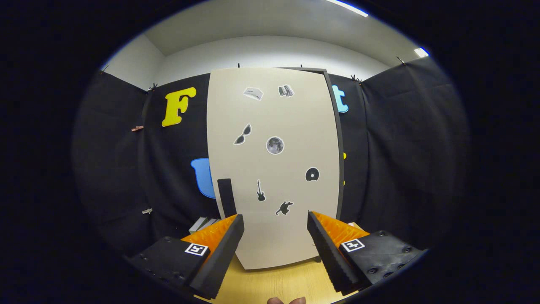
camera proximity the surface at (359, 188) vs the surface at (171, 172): The surface at (171, 172)
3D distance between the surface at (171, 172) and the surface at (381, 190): 164.8 centimeters
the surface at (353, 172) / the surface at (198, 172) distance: 119.5 centimeters
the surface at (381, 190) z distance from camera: 88.0 centimeters
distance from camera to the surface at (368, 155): 103.7 centimeters
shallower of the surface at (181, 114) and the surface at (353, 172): The surface at (181, 114)
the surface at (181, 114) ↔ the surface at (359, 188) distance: 160.4 centimeters
